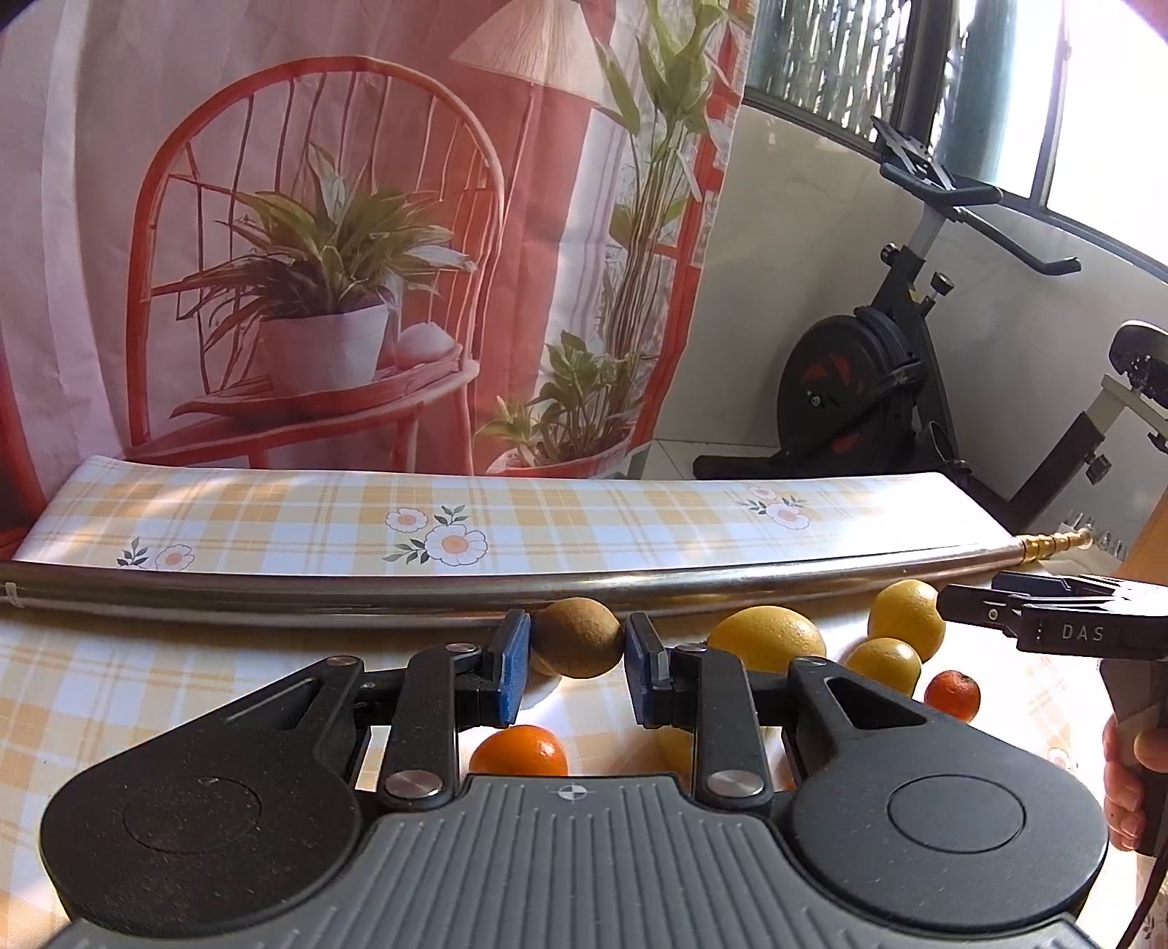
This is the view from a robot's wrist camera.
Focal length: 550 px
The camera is 216 mm above the tabletop.
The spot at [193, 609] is 18 mm above the tabletop.
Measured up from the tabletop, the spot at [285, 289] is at 99 mm.
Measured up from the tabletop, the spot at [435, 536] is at 0 mm.
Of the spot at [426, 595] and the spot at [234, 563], the spot at [234, 563] is lower.
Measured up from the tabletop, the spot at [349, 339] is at 38 mm.
